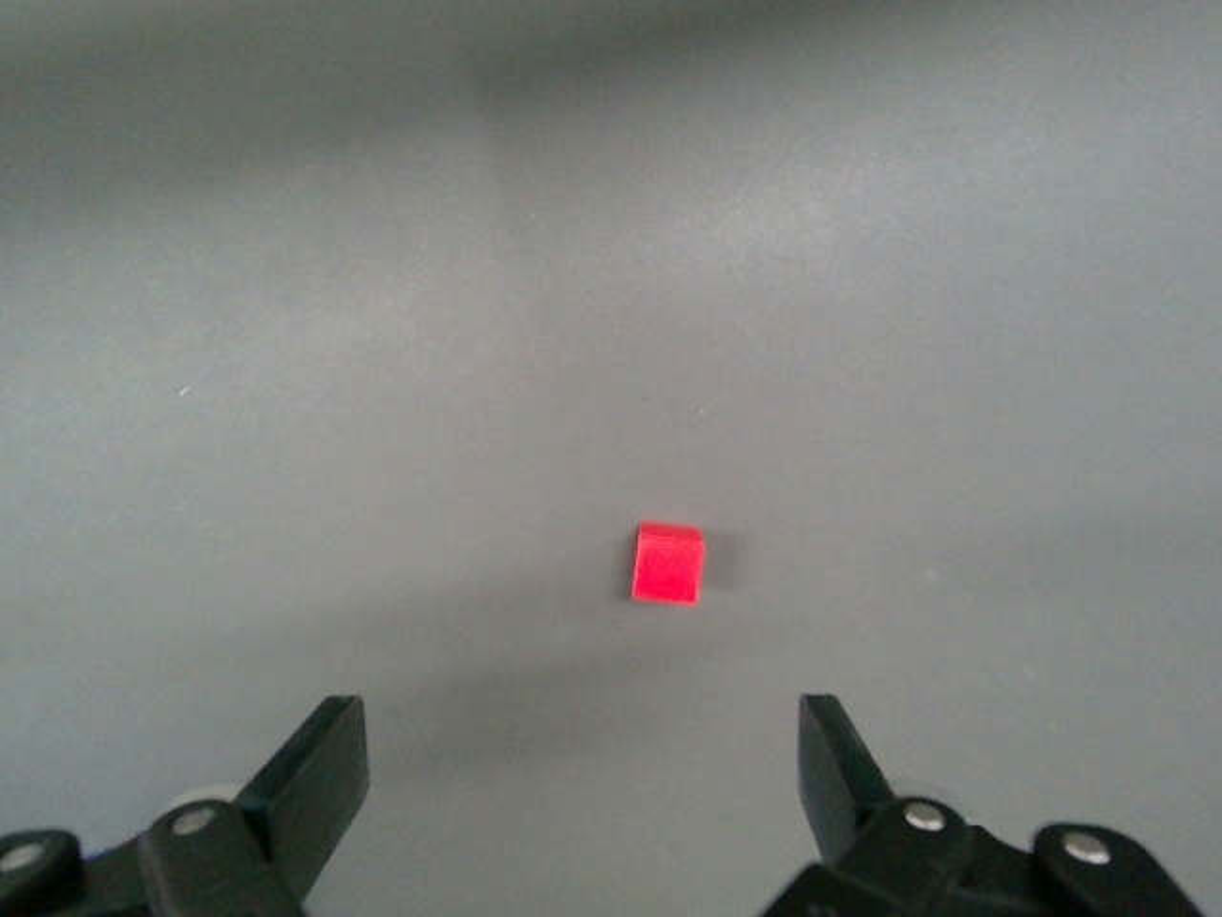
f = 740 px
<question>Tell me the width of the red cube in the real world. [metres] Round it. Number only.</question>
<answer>0.04</answer>
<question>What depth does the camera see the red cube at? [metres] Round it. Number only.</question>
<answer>0.41</answer>
